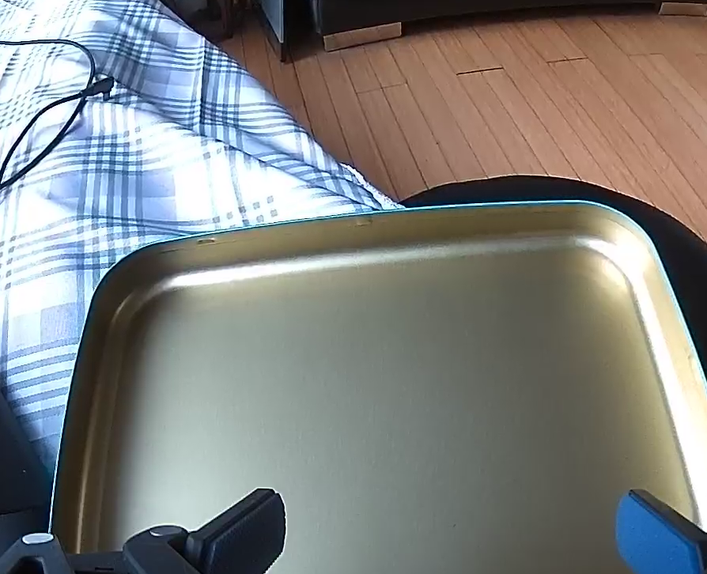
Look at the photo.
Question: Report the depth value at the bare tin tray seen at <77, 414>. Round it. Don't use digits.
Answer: Twenty-six centimetres.

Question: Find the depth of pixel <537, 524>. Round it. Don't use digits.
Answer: Twenty-four centimetres.

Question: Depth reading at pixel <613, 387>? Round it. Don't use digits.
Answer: Twenty-seven centimetres.

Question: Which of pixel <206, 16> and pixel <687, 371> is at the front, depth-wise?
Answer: Pixel <687, 371>.

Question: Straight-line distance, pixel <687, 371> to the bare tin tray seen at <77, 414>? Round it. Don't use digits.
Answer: Thirty centimetres.

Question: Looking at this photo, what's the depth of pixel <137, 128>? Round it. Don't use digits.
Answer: Forty-three centimetres.

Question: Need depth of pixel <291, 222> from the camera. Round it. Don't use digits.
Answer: Thirty-two centimetres.

